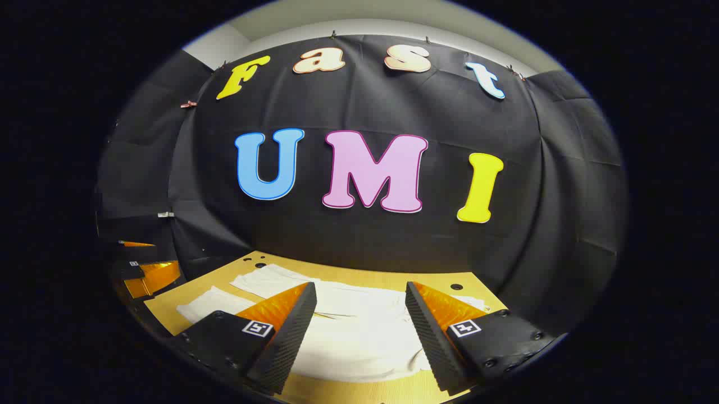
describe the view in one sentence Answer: A fisheye view past two gripper fingers shows white cloth lying on a light wooden table, with a black curtain behind it carrying colourful letters.
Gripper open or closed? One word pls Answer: Open
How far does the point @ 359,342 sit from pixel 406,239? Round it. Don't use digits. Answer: Forty-four centimetres
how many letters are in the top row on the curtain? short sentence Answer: There are four letters in the top row.
